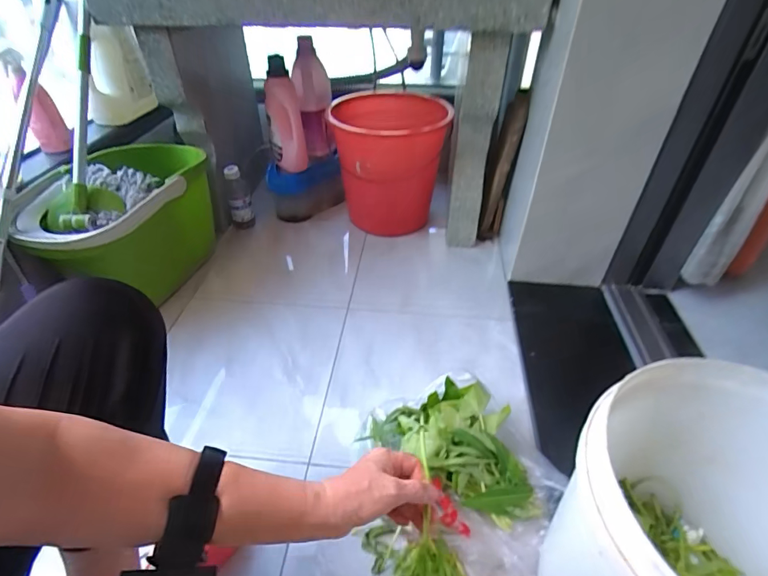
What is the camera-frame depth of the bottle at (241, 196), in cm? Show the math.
Edge pixels: (232, 164), (244, 228)
True size across the view: about 19.8 cm
Apparent size = sqrt((244 - 232)^2 + (228 - 164)^2) = 65 px
Focal length: about 430 px
Depth = focal length * true size / apparent size = 430 * 19.8 / 65 = 131.0 cm
